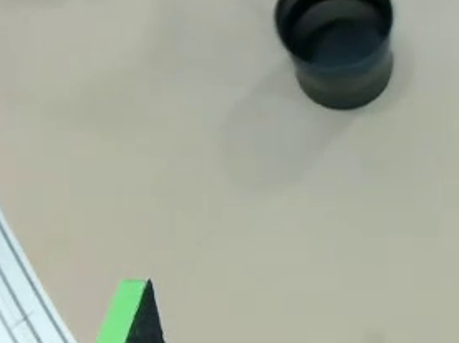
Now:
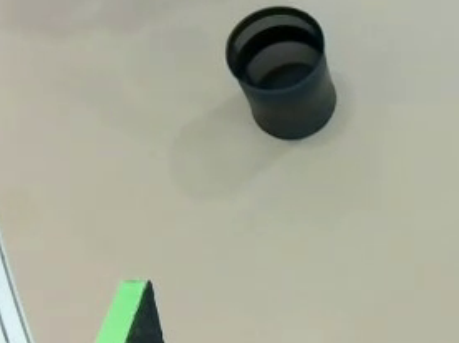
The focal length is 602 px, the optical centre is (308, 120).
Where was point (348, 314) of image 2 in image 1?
[454, 289]
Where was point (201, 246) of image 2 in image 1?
[276, 245]
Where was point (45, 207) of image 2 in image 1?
[81, 233]
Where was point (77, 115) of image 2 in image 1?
[92, 118]
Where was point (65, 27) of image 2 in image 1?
[53, 17]
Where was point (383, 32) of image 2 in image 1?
out of view
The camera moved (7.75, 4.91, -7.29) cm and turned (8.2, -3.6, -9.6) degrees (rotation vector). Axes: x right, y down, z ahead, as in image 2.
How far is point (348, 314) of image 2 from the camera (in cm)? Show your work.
Same point in image 1: (454, 289)
Lens distortion: too large to triangulate
Depth by eye ~ 48.6 cm
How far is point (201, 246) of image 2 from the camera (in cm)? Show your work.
Same point in image 1: (276, 245)
Lens distortion: small
With the camera's turn undone = (276, 245) rotated by (-8.2, 3.6, 9.6) degrees = (285, 333)
Shift in y = 333 - 246 = 87 px
Pixels from centre = 333 - 120 = 213 px
Depth = (focal length * move down - pixels from centre * move ahead) / shift = (602 * 4.91 - 213 * (-7.29)) / 87 = (2955.82 - (-1552.77)) / 87 = 4508.59 / 87 = 51.8 cm
